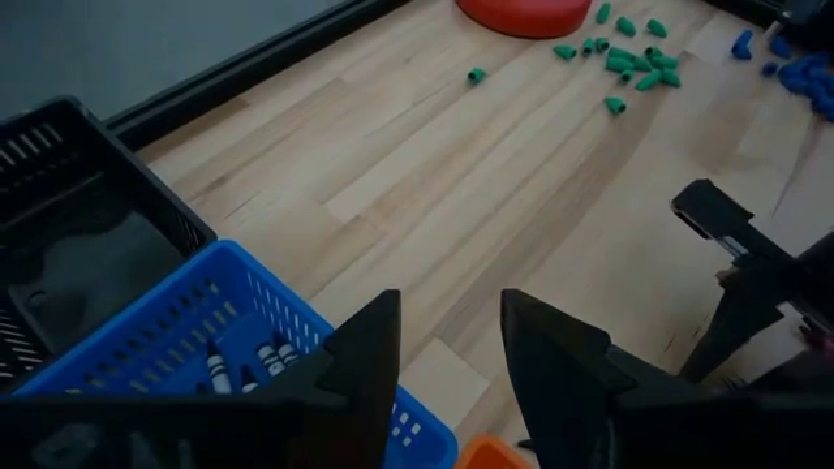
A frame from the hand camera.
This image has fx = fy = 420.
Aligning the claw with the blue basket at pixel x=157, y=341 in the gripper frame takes 14.2 centimeters left and 6.5 centimeters down.
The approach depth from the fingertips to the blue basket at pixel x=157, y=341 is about 8.2 centimeters.
